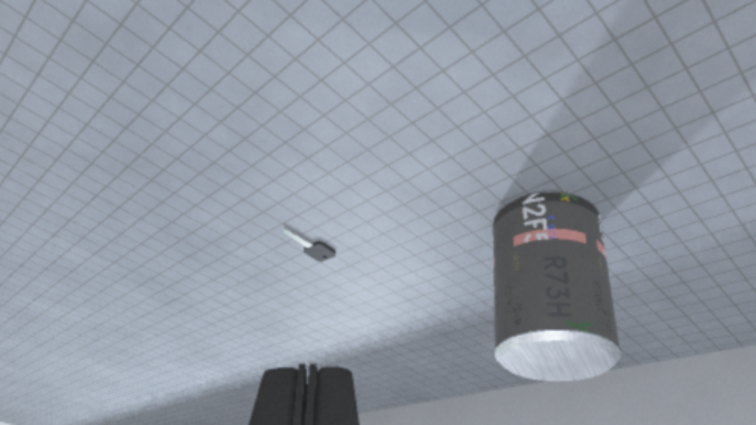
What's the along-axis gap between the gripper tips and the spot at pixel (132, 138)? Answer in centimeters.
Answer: 27.4 centimetres
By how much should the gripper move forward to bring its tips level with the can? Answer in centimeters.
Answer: 16.7 centimetres
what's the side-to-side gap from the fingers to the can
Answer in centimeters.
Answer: 12.7 centimetres to the right
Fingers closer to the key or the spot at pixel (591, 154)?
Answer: the spot at pixel (591, 154)
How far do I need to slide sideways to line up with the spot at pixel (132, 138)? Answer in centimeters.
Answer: 14.5 centimetres to the left
